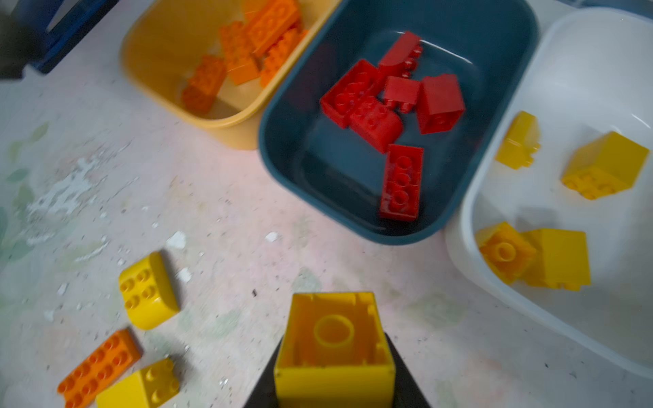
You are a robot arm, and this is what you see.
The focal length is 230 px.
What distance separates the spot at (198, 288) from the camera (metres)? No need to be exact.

Roughly 0.23 metres.

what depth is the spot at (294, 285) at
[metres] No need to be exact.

Approximately 0.22 metres.

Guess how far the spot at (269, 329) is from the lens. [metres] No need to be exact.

Roughly 0.21 metres.

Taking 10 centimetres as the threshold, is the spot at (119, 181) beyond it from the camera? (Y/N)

Y

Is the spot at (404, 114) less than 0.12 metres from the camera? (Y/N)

N

